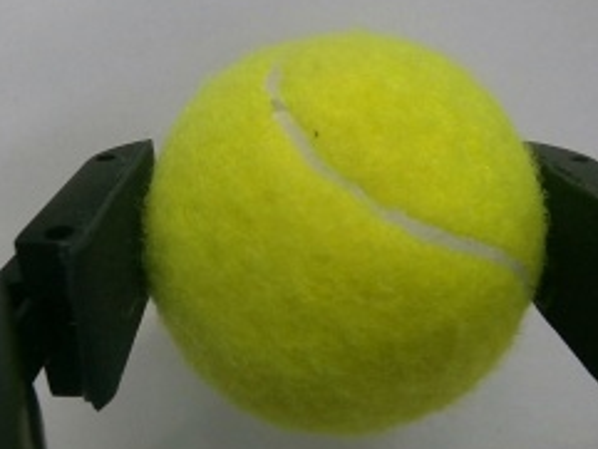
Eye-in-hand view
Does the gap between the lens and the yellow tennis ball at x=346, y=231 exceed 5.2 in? No
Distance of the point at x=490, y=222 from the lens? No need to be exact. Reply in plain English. The camera sees the point at x=490, y=222 at a depth of 3 in.
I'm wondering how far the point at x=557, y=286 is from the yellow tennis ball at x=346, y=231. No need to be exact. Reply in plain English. A string stretched from the yellow tennis ball at x=346, y=231 to the point at x=557, y=286 would measure 2 in.
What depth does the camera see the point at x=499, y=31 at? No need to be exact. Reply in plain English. The camera sees the point at x=499, y=31 at a depth of 8 in.
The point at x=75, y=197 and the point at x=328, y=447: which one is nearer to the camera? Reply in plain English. The point at x=75, y=197 and the point at x=328, y=447 differ in depth, and the closer of them is the point at x=75, y=197.
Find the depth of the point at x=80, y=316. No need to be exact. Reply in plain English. The point at x=80, y=316 is at a depth of 3 in.
